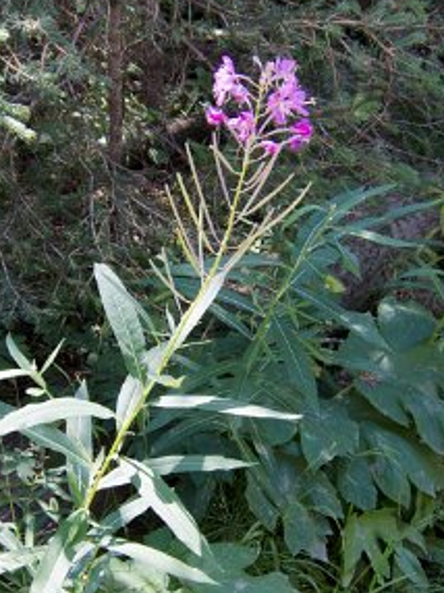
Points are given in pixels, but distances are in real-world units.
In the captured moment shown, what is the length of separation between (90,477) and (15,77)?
1.19m

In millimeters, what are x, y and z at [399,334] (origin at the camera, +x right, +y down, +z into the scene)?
(489, 106, 3015)

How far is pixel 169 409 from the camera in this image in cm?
257

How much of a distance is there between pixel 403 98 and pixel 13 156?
1.51 m

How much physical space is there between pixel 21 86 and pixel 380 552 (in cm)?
161

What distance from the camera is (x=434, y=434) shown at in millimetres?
2836

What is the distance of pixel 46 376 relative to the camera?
3317mm

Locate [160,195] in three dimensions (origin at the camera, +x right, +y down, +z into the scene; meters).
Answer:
(-0.19, -0.31, 3.40)

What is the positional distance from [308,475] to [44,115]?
1.27 m

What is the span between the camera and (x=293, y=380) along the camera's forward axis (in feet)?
8.34

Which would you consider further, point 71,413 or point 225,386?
point 225,386

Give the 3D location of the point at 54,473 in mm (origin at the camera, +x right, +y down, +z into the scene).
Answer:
(-369, 392, 2391)

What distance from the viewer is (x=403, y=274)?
10.5 ft

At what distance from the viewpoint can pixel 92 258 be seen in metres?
3.07

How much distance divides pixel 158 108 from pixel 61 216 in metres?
0.72

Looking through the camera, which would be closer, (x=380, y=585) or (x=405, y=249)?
(x=380, y=585)

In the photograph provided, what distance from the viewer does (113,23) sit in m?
3.18

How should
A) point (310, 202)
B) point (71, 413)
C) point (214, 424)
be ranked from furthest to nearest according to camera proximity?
point (310, 202)
point (214, 424)
point (71, 413)

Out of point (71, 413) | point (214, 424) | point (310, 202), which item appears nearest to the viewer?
point (71, 413)

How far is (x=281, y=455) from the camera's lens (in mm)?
2742

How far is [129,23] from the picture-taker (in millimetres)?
3309

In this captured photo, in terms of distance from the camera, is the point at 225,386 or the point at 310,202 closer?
the point at 225,386

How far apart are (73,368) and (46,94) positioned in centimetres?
95
